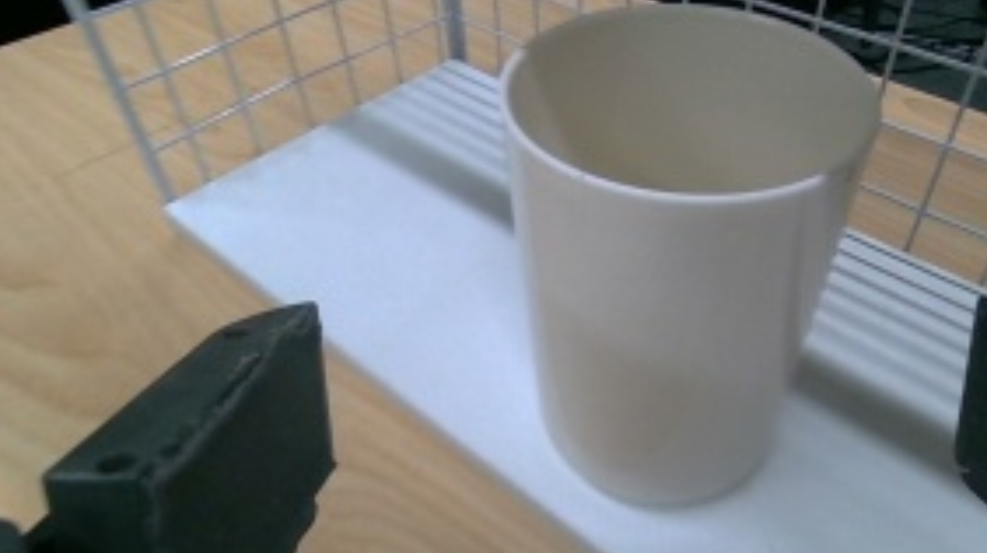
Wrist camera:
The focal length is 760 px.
From the image, the width of the cream cup near (687, 257) is estimated at 6 cm.
End to end, the cream cup near (687, 257) spans about 11 cm.
